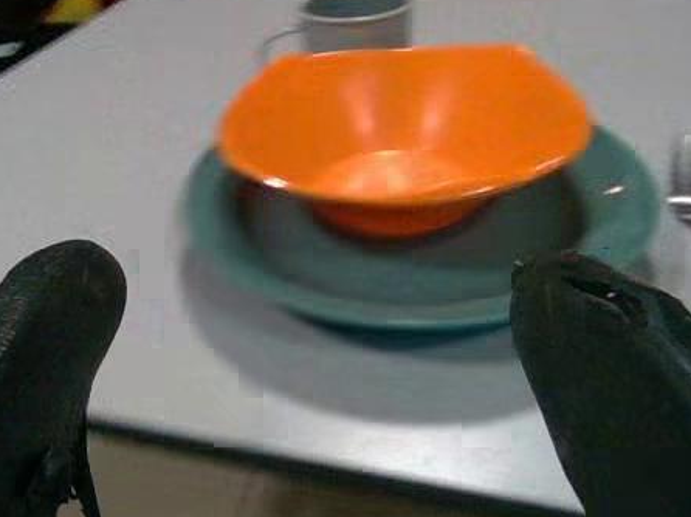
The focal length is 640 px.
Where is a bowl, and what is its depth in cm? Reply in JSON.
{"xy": [398, 140], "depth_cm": 38.3}
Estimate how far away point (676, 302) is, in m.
0.07
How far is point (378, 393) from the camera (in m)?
0.26
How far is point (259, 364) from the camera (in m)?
0.28
